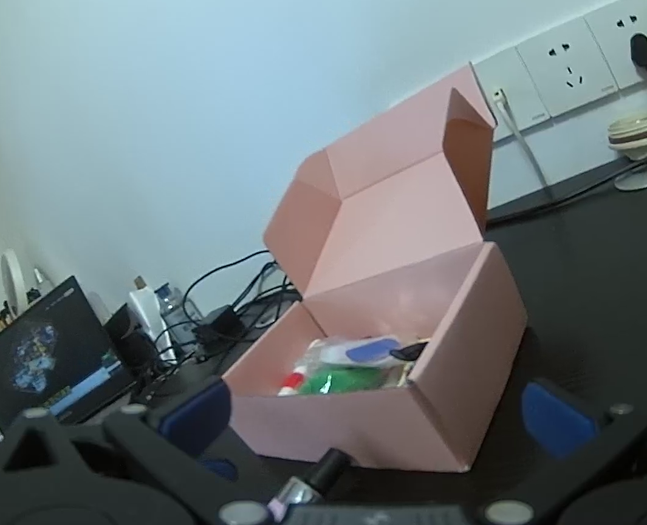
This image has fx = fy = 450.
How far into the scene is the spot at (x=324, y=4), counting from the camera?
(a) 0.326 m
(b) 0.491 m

(b)

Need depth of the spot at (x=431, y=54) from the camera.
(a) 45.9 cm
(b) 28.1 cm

(a)

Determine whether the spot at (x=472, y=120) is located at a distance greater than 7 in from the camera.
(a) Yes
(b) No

(a)

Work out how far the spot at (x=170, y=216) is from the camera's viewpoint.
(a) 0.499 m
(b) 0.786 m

(b)

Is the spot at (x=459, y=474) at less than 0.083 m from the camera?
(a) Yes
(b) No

(b)

